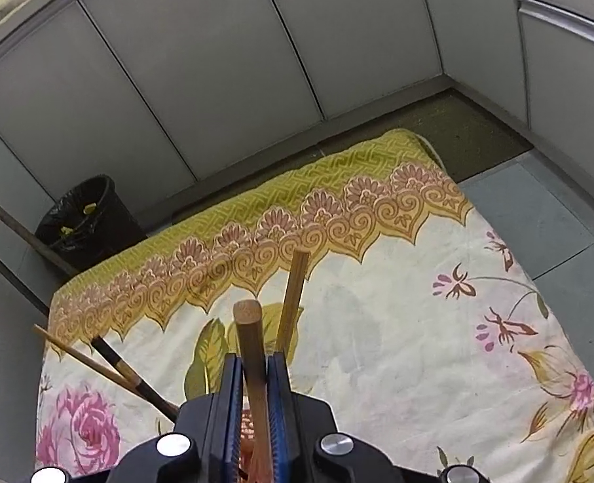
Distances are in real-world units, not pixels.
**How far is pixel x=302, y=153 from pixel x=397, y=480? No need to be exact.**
1133 millimeters

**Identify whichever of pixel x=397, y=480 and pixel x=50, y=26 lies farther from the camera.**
Pixel x=50, y=26

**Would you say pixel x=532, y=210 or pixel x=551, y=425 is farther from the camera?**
Pixel x=532, y=210

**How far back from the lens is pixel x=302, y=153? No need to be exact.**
1161 millimeters

